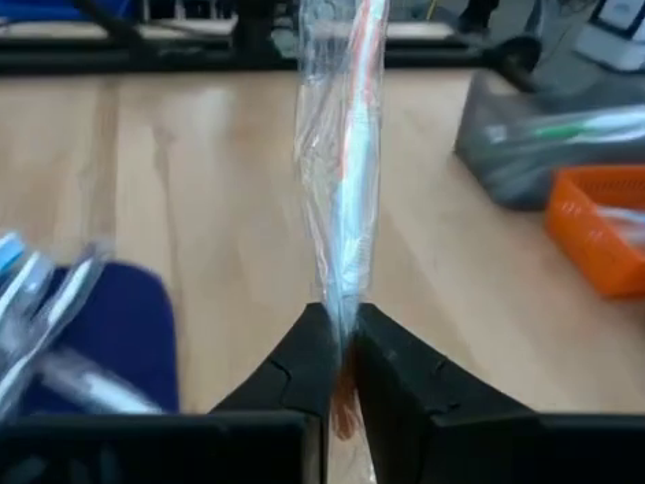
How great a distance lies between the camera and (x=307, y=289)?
1.089 feet

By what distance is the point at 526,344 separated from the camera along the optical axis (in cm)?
32.5

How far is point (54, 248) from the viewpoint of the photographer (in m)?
0.32

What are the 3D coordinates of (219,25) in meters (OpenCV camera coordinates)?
(-0.150, -0.314, 0.635)

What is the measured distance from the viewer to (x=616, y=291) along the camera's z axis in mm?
359

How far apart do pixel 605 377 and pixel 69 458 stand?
0.36 metres

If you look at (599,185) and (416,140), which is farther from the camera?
(416,140)

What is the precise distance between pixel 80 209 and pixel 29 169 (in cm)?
7.9

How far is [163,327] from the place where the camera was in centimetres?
28.7

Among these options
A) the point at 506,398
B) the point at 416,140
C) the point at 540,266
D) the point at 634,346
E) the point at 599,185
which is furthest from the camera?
the point at 416,140

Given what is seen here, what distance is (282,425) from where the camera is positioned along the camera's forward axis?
3.4cm

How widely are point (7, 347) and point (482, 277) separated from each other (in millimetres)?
338

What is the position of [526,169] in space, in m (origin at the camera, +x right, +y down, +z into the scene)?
(0.185, -0.066, 0.414)

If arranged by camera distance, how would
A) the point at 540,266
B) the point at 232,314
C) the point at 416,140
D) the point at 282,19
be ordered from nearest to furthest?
the point at 232,314
the point at 540,266
the point at 416,140
the point at 282,19

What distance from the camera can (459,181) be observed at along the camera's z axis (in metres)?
0.46

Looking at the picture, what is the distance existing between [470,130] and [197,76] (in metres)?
0.34

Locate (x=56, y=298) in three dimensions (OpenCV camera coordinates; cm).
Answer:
(-17.5, 3.7, 27.9)

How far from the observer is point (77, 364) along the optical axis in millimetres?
258

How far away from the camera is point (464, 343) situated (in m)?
0.32

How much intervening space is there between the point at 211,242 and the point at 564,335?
0.911 feet

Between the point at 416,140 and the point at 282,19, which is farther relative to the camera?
the point at 282,19

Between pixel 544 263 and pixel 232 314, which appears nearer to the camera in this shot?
pixel 232 314

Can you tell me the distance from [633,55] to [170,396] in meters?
3.90
